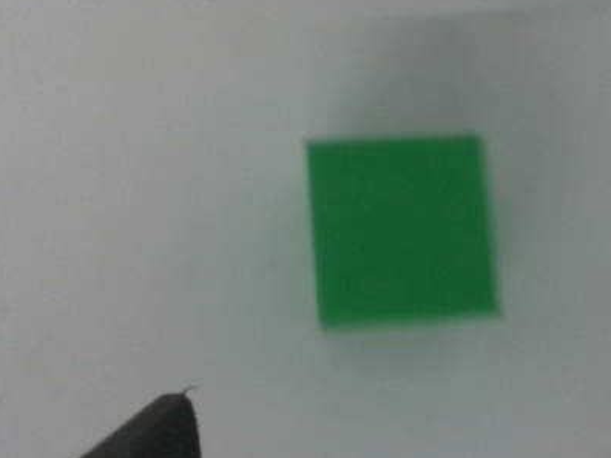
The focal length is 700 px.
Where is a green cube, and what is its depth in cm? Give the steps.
Pixel: (397, 188)
Endpoints: (394, 139), (408, 319)
Span in pixels = sqrt((408 - 394)^2 + (319 - 139)^2) = 181 px
Real span: about 5.0 cm
Depth = focal length * real span / span in pixels = 700 * 5.0 / 181 = 19.3 cm
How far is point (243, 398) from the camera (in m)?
0.23
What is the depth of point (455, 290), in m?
0.19
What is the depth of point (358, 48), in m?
0.24
